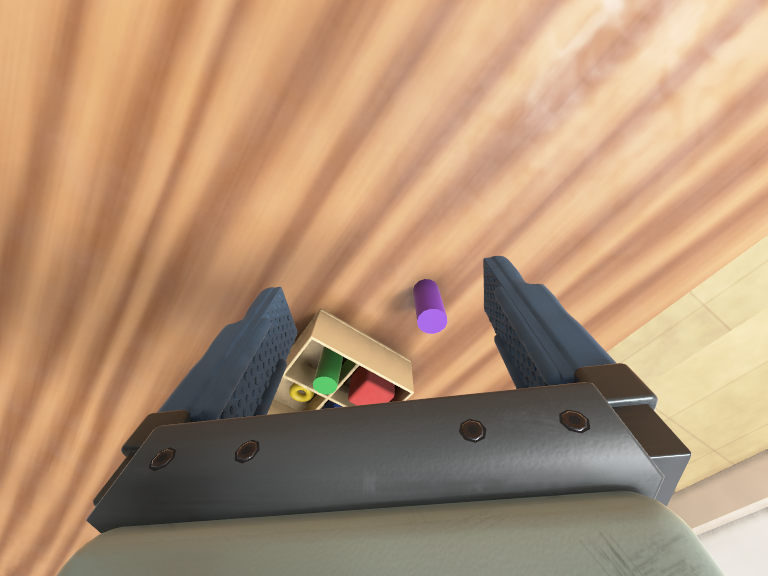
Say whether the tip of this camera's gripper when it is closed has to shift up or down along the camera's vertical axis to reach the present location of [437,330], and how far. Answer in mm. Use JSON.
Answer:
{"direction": "down", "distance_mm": 32}

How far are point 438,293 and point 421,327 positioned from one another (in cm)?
4.0

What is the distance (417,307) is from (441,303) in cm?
2.1

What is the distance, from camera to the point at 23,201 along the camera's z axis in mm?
280

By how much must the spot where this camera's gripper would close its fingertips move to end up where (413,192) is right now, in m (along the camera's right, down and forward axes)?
(0.025, -0.087, 0.118)

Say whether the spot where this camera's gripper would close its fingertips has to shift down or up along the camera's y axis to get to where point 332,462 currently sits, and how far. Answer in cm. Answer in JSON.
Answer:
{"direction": "down", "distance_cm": 2.7}

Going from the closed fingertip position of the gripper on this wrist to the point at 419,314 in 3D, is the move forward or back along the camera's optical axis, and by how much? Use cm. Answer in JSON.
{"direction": "forward", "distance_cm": 11.3}

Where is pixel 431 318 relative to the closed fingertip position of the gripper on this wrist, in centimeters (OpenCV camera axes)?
(4.0, 2.1, 11.4)

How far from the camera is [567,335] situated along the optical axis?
0.289 ft

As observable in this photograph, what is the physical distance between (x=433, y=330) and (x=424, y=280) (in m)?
0.06

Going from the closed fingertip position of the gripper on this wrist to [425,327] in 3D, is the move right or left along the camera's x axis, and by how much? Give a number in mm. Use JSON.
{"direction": "right", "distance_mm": 36}

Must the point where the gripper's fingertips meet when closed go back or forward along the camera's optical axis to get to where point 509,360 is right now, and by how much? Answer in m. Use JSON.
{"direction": "back", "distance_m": 0.038}

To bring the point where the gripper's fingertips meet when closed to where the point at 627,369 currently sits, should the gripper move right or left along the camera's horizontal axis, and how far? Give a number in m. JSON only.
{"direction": "right", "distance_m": 0.057}

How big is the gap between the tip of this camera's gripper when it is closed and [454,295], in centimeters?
18.1

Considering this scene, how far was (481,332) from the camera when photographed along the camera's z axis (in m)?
0.34

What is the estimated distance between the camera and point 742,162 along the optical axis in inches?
10.09

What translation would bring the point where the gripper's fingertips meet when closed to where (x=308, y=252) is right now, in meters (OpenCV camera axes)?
(-0.072, -0.038, 0.146)

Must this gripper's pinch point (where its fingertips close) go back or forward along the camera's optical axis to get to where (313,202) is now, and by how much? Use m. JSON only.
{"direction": "forward", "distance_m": 0.123}

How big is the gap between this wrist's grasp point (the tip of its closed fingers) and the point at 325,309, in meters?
0.19

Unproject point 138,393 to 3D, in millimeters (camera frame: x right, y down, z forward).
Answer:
(-307, 132, 393)
